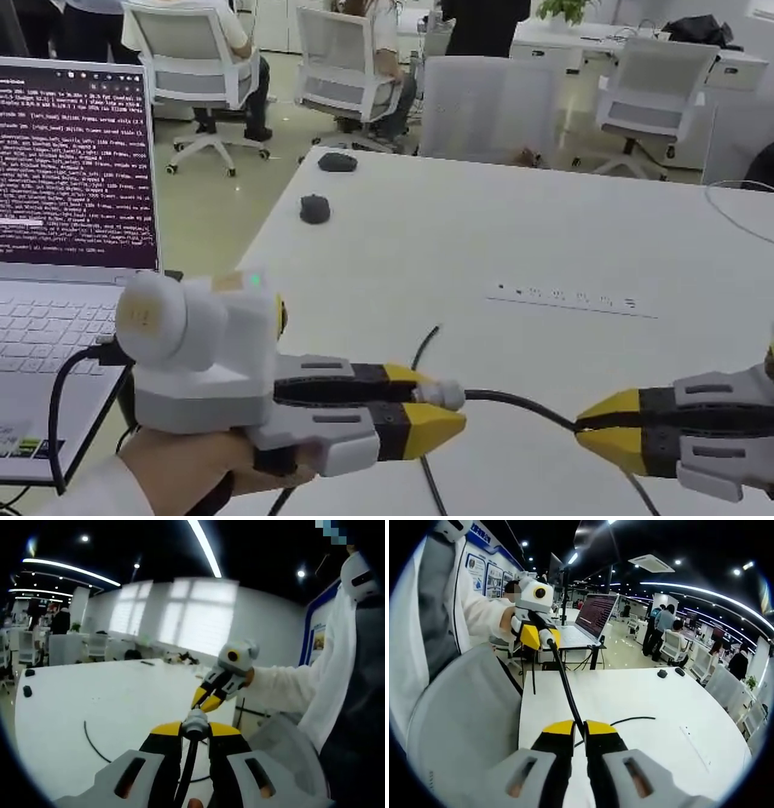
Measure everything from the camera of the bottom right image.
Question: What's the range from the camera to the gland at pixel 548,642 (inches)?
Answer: 6.7 inches.

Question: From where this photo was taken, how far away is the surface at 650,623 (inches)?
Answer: 117.4 inches.

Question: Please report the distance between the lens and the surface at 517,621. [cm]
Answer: 18.8 centimeters.

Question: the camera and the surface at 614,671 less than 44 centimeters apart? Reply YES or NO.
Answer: NO.

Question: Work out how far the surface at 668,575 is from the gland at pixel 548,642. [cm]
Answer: 483.1 centimeters.

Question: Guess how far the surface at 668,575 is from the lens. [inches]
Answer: 104.6 inches.

